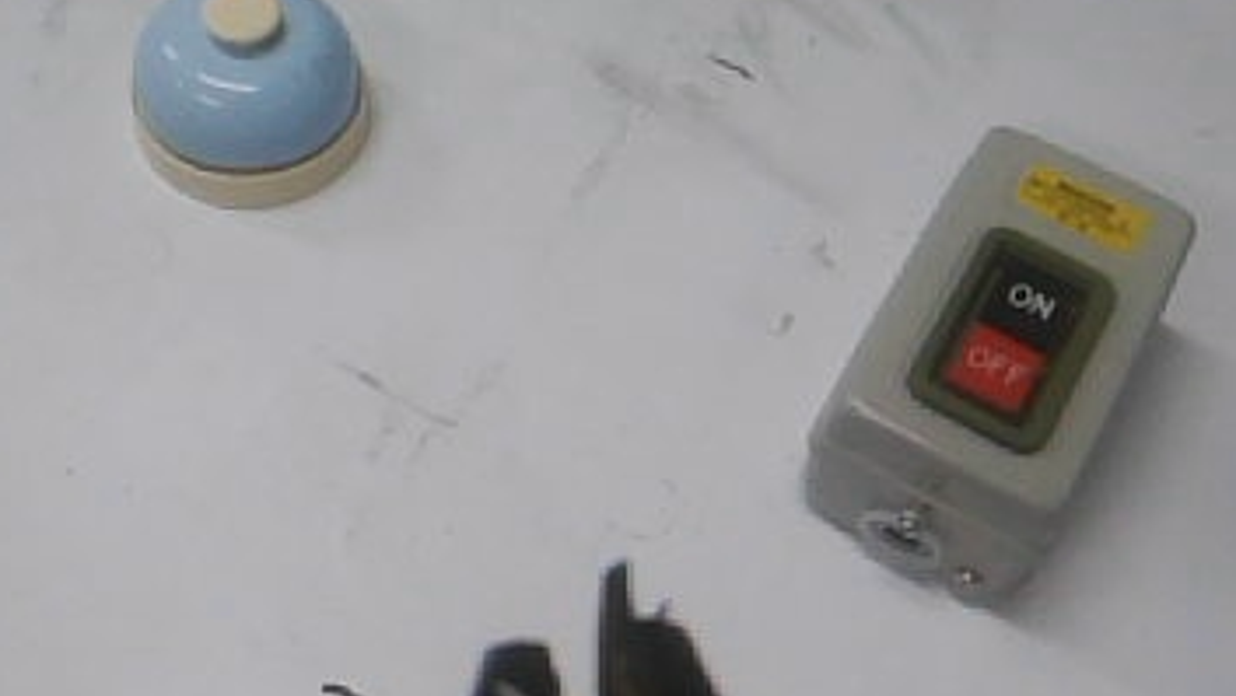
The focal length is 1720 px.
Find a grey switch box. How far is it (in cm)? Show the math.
Pixel: (978, 389)
Edge pixels: (894, 564), (1092, 166)
Span in the image = sqrt((1092 - 894)^2 + (564 - 166)^2) = 445 px
Actual span: about 10.7 cm
Distance = focal length * actual span / span in the image = 1720 * 10.7 / 445 = 41.4 cm
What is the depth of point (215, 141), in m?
0.43
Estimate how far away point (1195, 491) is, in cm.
42.9
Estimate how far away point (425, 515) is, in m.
0.41
